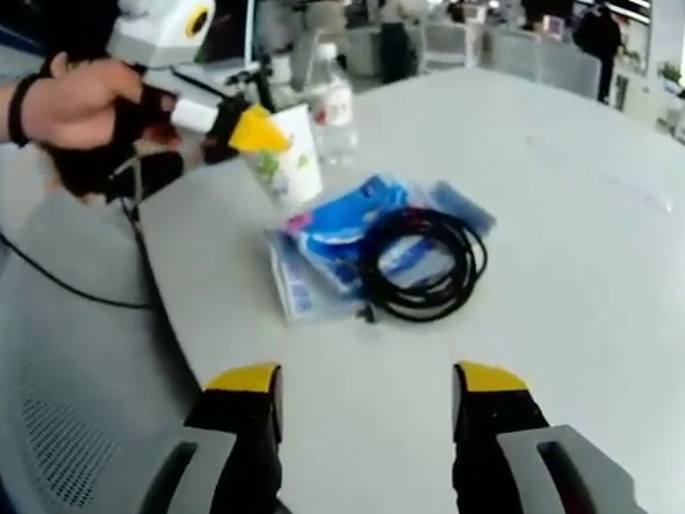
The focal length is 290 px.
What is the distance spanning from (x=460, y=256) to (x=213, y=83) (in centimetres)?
25.9

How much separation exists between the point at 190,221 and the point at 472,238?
1.166ft

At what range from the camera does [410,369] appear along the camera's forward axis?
0.193 meters

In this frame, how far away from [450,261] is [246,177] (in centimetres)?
33.1

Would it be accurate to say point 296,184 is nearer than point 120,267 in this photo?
Yes

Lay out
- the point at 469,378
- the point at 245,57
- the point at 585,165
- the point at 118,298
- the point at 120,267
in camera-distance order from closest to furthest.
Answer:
1. the point at 469,378
2. the point at 118,298
3. the point at 120,267
4. the point at 585,165
5. the point at 245,57

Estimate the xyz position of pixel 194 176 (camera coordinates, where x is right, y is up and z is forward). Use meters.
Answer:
(-0.275, 0.143, 0.475)

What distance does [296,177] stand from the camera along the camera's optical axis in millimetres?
237

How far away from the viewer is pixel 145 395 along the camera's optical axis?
0.640 feet

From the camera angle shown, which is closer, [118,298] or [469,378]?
[469,378]

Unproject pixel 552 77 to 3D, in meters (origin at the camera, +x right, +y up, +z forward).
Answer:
(0.752, 0.635, 0.695)

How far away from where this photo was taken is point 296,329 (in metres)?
0.232

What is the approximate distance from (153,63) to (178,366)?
257 millimetres

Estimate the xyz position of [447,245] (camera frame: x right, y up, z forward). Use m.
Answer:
(0.095, 0.010, 0.251)

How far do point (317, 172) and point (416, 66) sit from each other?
340.7 cm

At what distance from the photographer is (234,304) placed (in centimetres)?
25.8

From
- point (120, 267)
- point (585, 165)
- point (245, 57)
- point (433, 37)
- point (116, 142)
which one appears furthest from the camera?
point (433, 37)

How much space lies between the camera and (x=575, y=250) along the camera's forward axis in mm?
231

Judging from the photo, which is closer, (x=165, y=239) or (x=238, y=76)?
(x=165, y=239)

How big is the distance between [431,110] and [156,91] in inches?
20.64

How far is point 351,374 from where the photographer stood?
0.650 feet

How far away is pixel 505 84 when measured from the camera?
66.4 centimetres

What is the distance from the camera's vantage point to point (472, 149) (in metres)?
0.393
